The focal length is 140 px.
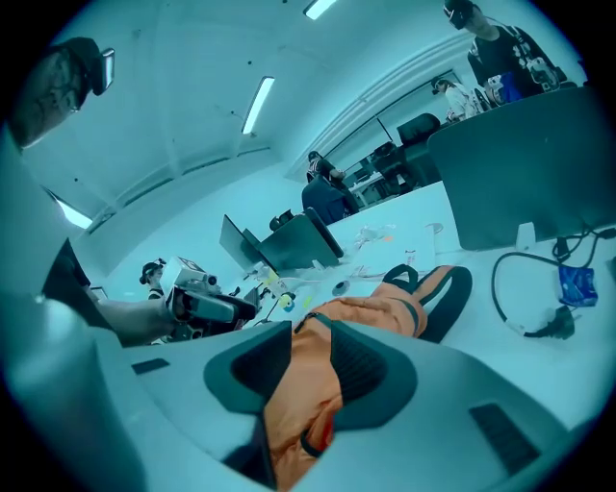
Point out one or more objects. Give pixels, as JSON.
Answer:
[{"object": "backpack", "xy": [376, 312]}]

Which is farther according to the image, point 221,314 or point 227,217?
point 227,217

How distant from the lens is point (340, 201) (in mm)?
1101

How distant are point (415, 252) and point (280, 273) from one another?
74.8 cm

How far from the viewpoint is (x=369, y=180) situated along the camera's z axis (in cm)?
230.3

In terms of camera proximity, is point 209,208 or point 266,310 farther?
point 209,208

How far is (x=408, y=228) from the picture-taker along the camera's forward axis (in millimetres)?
445

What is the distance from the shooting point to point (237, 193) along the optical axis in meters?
2.688

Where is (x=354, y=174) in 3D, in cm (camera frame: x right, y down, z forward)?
(97.3, -167.4, 297.2)

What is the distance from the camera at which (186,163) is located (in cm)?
214.4

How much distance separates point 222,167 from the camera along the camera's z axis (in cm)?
263.7

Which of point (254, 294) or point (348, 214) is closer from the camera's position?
point (254, 294)

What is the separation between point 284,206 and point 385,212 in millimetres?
2752

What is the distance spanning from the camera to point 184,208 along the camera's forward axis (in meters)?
2.148

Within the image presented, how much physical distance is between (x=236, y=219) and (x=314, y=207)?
1.933m

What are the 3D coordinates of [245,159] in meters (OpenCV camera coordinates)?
(-1.521, -2.094, 2.935)

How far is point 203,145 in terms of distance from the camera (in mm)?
2074

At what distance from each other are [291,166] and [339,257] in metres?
3.163
